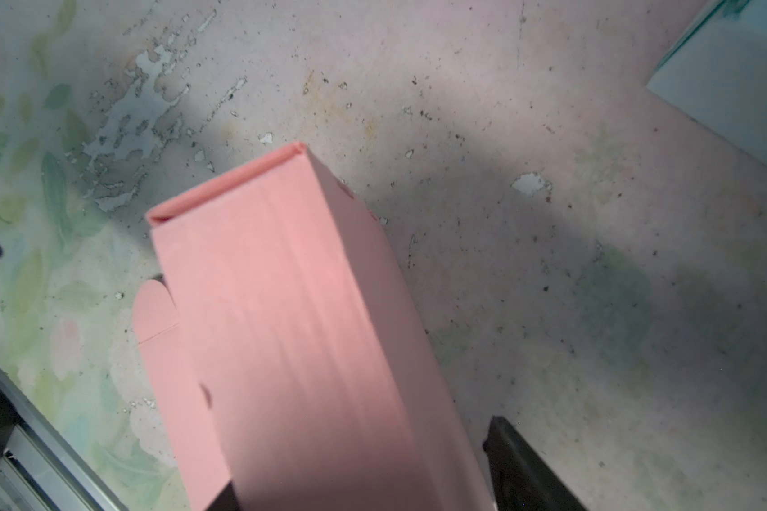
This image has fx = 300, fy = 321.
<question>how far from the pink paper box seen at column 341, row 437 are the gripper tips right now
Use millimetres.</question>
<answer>39</answer>
